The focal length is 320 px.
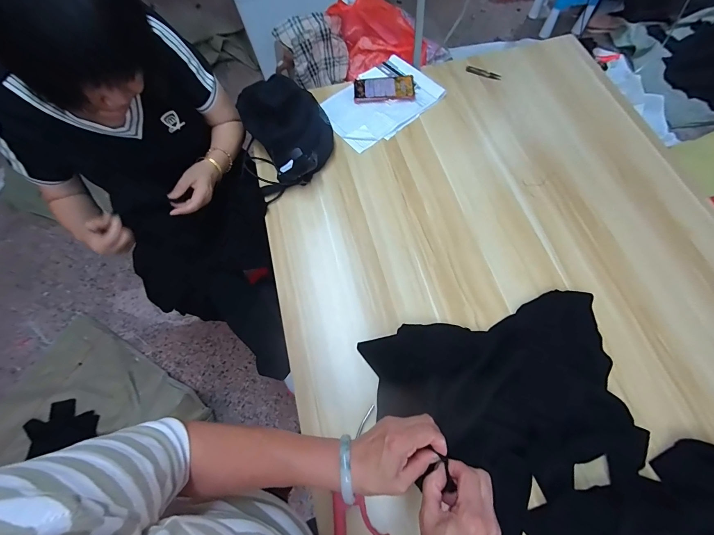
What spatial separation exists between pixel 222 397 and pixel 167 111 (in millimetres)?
1078

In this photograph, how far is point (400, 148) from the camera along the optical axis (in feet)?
2.712

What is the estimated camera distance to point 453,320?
64.5 cm

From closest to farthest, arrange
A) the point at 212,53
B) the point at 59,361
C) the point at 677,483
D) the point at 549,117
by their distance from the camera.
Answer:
the point at 677,483 < the point at 549,117 < the point at 59,361 < the point at 212,53

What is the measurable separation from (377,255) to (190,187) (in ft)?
1.366

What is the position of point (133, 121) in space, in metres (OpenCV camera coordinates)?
(-0.461, -0.300, 0.657)

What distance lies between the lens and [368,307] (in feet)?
2.199

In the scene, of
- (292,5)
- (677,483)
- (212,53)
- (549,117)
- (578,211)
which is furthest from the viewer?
(212,53)

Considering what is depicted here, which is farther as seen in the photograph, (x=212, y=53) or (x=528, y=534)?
(x=212, y=53)

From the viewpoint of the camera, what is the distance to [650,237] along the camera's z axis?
711 mm

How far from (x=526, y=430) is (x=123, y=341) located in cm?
159.3

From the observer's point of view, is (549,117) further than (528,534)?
Yes

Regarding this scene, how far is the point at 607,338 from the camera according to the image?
621mm

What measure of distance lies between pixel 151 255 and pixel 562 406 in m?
0.904

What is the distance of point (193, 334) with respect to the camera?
4.683 ft

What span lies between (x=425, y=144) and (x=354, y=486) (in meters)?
0.760

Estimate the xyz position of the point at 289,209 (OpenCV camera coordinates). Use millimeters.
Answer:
(-161, -138, 762)

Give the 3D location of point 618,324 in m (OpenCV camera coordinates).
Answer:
(0.510, 0.111, 0.624)

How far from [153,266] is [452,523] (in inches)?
32.76

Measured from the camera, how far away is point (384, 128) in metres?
0.850

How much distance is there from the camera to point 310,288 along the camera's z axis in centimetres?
68.8

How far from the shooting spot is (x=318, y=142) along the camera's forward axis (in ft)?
2.510
